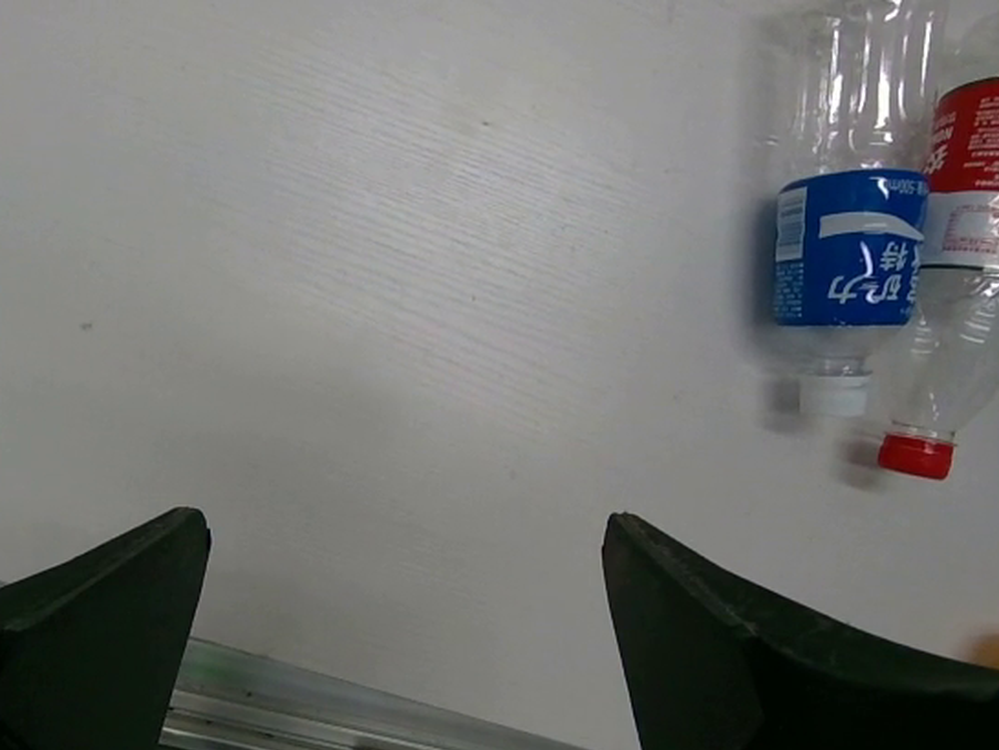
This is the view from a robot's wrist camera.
the bottle @ (862, 55) forward separation from the jaw tips along the gripper's axis	311 mm
the blue label left/right of gripper	right
TCP approach offset of the blue label	197 mm
required lateral move for the bottle @ (862, 55)	right
